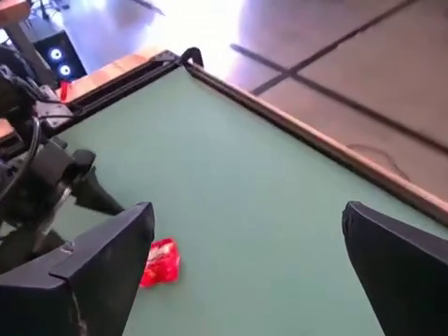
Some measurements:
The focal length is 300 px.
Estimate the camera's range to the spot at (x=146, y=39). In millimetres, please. 3075 millimetres
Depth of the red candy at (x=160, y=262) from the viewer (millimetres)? 413 millimetres
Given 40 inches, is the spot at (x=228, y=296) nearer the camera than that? yes
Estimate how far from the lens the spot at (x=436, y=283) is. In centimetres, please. 6.6 centimetres
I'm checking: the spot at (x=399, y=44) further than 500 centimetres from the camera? no
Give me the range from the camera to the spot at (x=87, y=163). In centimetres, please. 39.3 centimetres
